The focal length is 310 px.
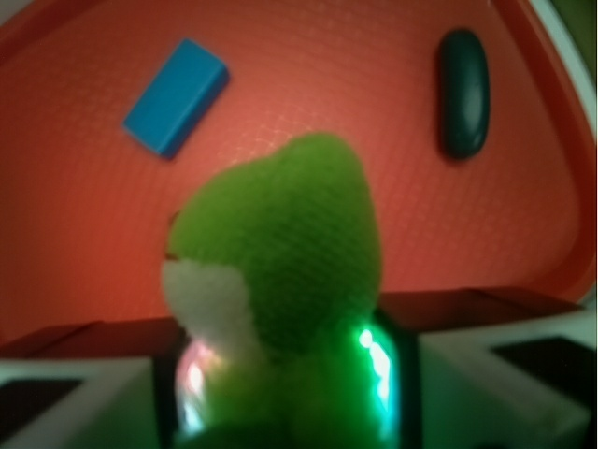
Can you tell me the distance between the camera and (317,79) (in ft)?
0.576

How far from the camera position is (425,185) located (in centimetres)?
17.8

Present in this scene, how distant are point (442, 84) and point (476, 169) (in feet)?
0.176

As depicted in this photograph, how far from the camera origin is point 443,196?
17.8cm

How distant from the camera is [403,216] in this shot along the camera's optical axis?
7.03 inches

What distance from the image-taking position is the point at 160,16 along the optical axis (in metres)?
0.175

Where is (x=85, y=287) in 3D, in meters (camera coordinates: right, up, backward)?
(-0.122, -0.036, -0.184)

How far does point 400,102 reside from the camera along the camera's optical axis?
0.576 ft

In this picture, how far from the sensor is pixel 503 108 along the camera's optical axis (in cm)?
17.5

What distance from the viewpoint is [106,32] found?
175 mm

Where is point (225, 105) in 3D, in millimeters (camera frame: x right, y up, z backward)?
(-34, 72, -177)

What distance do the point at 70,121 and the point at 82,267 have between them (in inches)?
3.54

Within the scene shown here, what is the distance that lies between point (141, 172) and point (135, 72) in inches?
2.35

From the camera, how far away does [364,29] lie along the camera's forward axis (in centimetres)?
17.4

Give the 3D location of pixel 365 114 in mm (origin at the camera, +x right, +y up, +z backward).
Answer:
(47, 66, -176)

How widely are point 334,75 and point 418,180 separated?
0.255 ft

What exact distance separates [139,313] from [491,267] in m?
0.214

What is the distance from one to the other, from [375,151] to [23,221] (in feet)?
0.723
